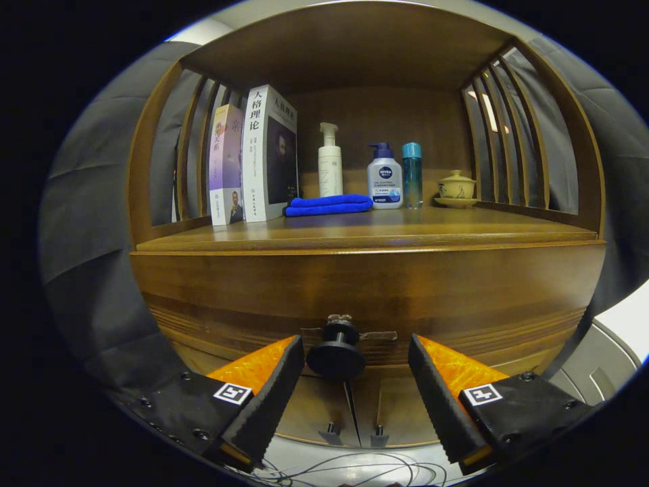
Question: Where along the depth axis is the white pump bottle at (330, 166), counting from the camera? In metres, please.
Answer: 0.372m.

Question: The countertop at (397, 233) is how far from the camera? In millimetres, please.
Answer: 152mm.

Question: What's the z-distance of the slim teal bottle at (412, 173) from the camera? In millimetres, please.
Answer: 357mm.

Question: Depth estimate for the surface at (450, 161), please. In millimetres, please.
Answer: 413mm.

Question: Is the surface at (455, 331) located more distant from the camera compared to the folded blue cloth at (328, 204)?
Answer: No.

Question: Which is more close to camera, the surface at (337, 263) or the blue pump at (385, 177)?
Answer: The surface at (337, 263).

